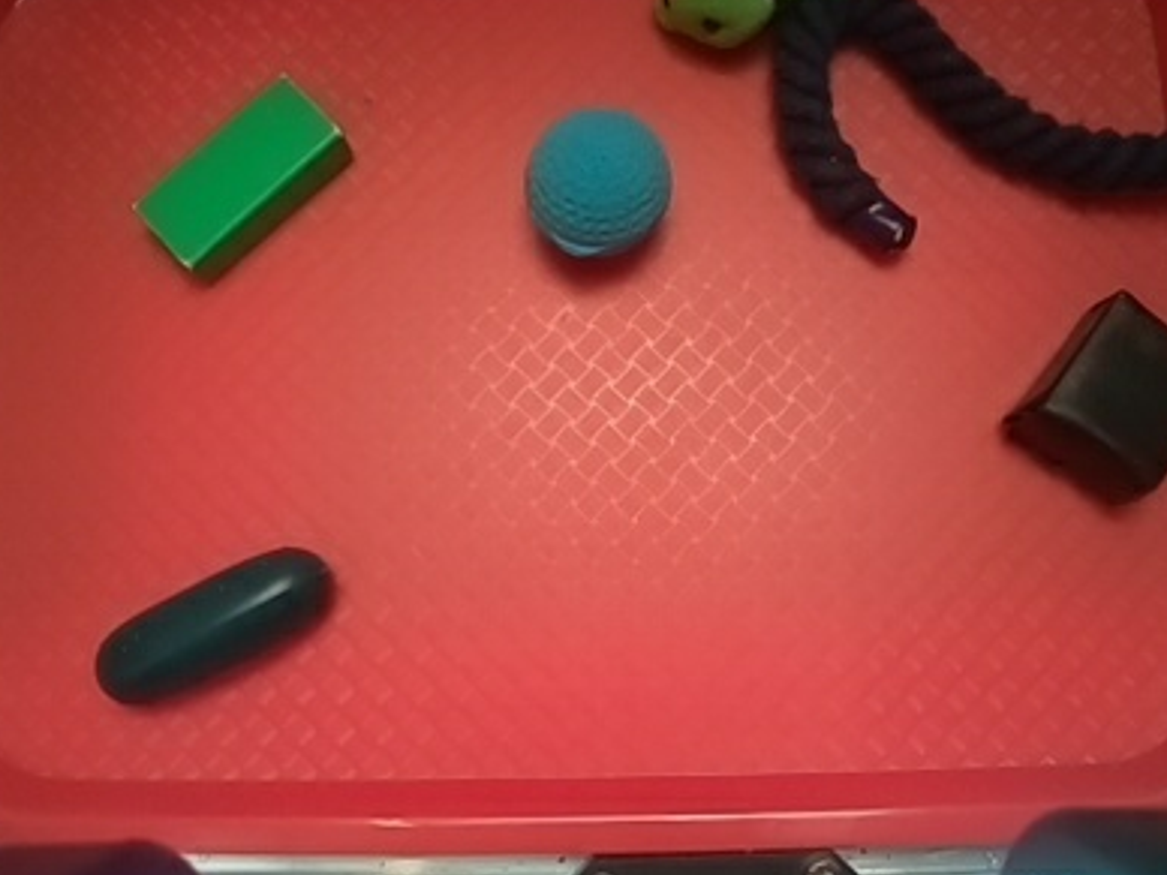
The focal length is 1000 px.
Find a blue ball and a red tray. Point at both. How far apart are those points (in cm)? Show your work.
Blue ball: pixel (597, 181), depth: about 26.5 cm
Red tray: pixel (572, 684), depth: about 28.1 cm
Gap across the image: about 13.7 cm
Depth gap = 28.1 - 26.5 = 1.6 cm
Total distance = sqrt(gap across the image^2 + depth gap^2) = sqrt(13.7^2 + 1.6^2) = 13.8 cm
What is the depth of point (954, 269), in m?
0.291
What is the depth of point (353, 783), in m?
0.279
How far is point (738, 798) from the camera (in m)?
0.269
